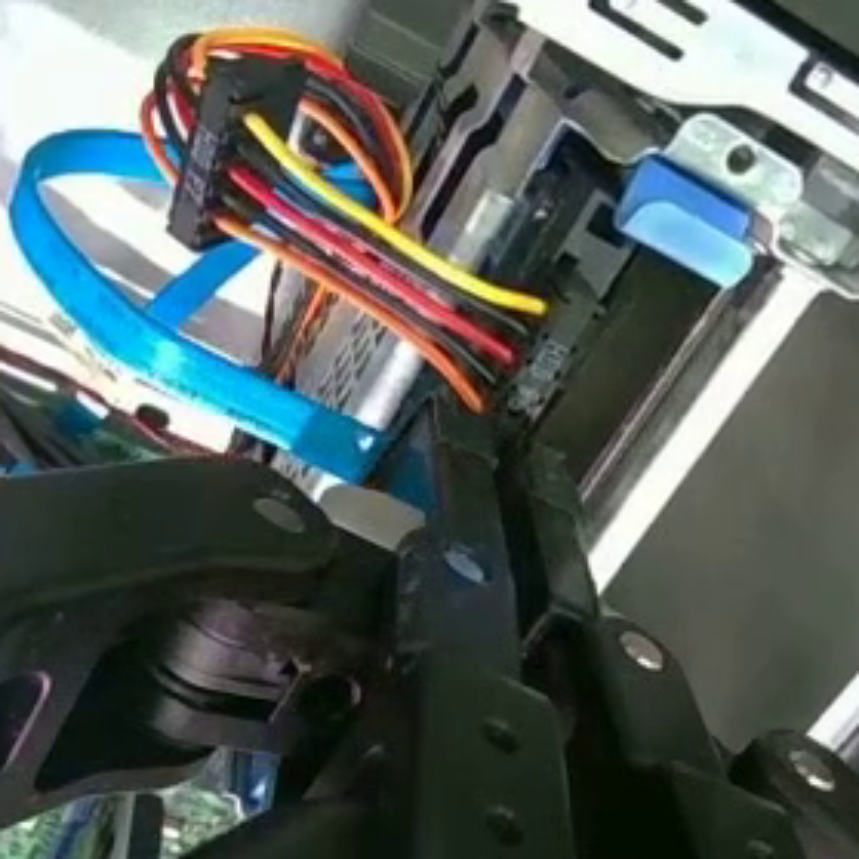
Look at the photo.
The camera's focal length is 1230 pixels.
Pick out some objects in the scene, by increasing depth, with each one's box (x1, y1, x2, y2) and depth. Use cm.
1. black power connector: [169, 55, 308, 252], 15.2 cm
2. multicolored wire bundle: [142, 31, 545, 409], 15.5 cm
3. blue flat cable: [9, 129, 382, 480], 15.8 cm

